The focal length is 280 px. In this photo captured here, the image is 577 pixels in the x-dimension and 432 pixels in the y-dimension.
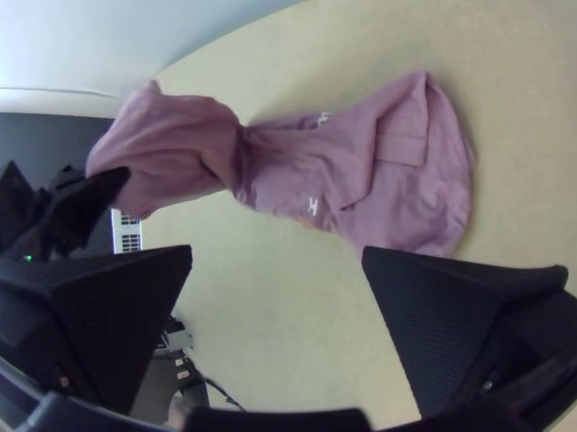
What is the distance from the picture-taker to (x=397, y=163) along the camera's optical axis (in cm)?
22.6

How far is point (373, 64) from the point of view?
0.25m

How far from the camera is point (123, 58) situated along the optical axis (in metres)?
0.53

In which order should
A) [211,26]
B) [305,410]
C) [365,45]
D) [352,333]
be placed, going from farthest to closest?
[211,26], [305,410], [352,333], [365,45]

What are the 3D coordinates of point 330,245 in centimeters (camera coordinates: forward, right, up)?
(31.9, 4.9, -3.5)

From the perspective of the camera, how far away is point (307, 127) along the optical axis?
12.43 inches

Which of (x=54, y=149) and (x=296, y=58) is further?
(x=54, y=149)

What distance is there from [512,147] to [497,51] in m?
0.09

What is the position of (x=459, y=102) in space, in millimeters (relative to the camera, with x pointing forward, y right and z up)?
(203, 160, 99)

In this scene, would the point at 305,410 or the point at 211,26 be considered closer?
the point at 305,410

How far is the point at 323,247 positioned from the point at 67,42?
687 millimetres

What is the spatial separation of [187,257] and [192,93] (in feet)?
1.64

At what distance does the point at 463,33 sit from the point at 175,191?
0.32 metres

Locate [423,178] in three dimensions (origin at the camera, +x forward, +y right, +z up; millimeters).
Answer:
(220, 119, 31)

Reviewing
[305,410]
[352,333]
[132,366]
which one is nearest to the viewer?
[132,366]

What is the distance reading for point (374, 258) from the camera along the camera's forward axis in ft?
0.32

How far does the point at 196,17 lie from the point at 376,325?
0.57m

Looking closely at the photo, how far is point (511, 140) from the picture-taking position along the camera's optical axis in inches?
6.93

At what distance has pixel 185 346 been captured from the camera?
597 millimetres

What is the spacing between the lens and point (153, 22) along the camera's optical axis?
0.39 metres

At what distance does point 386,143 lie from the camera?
22.7 centimetres

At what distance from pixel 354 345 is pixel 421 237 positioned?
0.17 metres

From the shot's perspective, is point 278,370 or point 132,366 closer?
point 132,366
